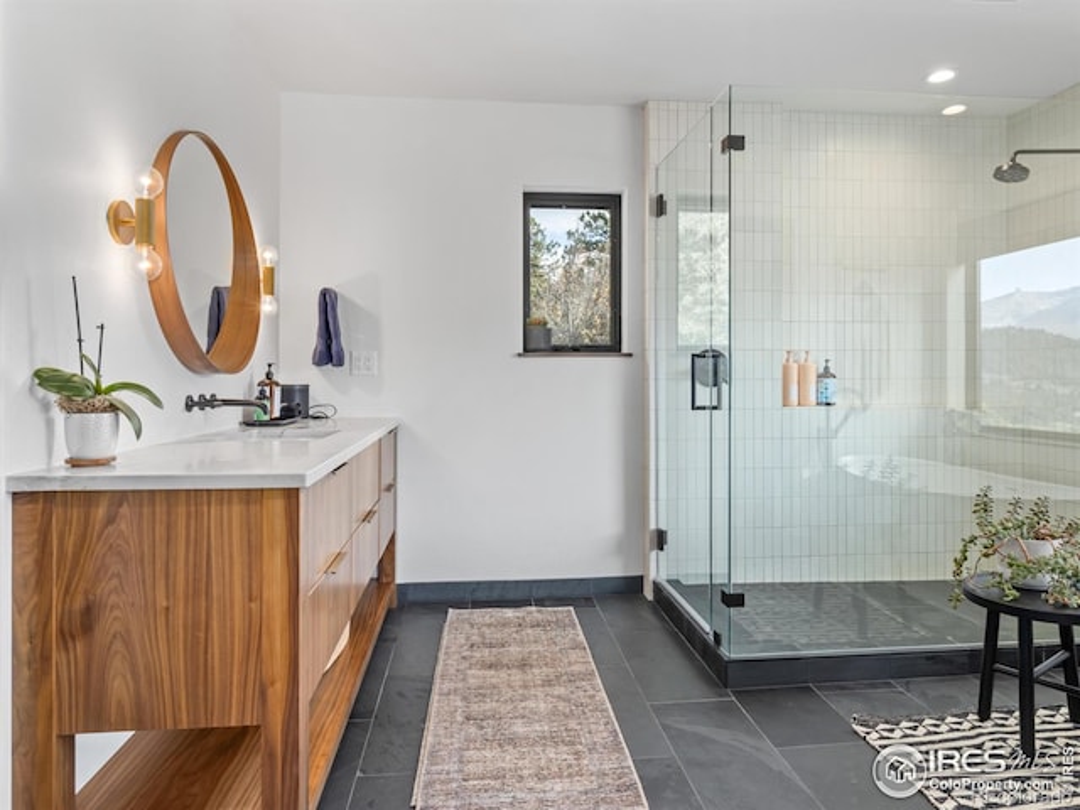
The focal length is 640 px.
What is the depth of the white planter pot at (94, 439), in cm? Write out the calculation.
Opposite edges: (64, 438), (118, 438)
Real span ~ 12.1 cm
Apparent span = 118 - 64 = 54 px
Depth = focal length * real span / apparent span = 640 * 12.1 / 54 = 143.4 cm
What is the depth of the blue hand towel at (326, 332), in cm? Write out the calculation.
Opposite edges: (329, 287), (328, 366)
Real span ~ 37.0 cm
Apparent span = sqrt((329 - 328)**2 + (366 - 287)**2) = 79 px
Depth = focal length * real span / apparent span = 640 * 37.0 / 79 = 299.7 cm
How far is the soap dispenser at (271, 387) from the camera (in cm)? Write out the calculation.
Opposite edges: (266, 364), (279, 416)
Real span ~ 22.6 cm
Apparent span = sqrt((279 - 266)**2 + (416 - 364)**2) = 54 px
Depth = focal length * real span / apparent span = 640 * 22.6 / 54 = 267.9 cm
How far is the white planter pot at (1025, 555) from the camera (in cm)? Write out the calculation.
Opposite edges: (999, 548), (1056, 548)
Real span ~ 17.0 cm
Apparent span = 1056 - 999 = 57 px
Depth = focal length * real span / apparent span = 640 * 17.0 / 57 = 190.9 cm
